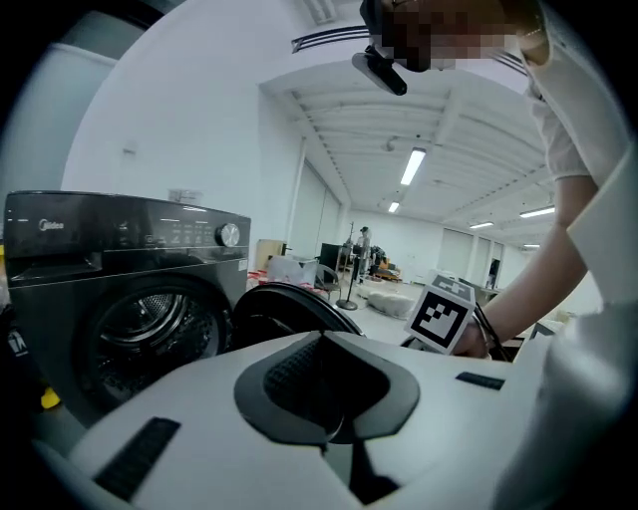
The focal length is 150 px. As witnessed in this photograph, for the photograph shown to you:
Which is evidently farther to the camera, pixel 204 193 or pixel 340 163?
pixel 340 163

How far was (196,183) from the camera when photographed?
91.3 cm

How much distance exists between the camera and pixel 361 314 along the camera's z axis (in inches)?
92.84

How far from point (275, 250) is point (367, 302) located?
2.04 meters

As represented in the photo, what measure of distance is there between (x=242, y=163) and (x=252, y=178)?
0.20 metres

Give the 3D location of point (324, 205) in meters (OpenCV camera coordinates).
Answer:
(0.145, -1.371, 3.841)

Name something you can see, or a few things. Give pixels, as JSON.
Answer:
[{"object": "door", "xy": [289, 304]}]

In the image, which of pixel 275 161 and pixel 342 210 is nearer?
pixel 275 161

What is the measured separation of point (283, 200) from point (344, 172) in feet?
7.43

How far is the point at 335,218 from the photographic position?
4980mm

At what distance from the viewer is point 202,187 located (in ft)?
3.19

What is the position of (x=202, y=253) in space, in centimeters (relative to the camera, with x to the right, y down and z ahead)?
(-28.6, -1.0, 31.7)

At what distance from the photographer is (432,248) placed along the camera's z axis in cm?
466.8

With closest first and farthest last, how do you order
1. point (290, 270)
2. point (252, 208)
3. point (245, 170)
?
point (245, 170) < point (252, 208) < point (290, 270)

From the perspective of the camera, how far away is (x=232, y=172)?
3.916 feet

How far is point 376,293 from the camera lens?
8.623 feet

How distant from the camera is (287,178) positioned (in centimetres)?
200.6

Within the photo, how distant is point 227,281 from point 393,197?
503.1 cm
